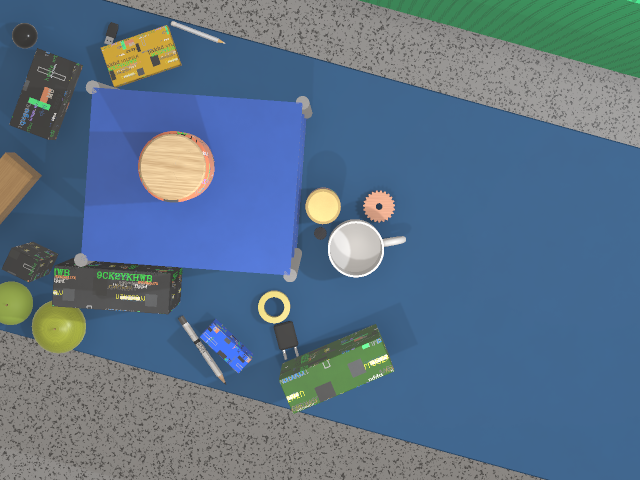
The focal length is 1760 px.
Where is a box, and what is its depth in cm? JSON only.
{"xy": [29, 261], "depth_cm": 259.3}
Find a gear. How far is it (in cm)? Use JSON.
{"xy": [383, 210], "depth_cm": 275.8}
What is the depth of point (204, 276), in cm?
278.6
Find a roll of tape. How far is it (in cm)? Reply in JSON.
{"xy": [268, 316], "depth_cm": 276.9}
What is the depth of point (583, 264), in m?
2.783
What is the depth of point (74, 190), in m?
2.780
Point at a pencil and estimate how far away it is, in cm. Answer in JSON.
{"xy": [201, 348], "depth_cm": 278.1}
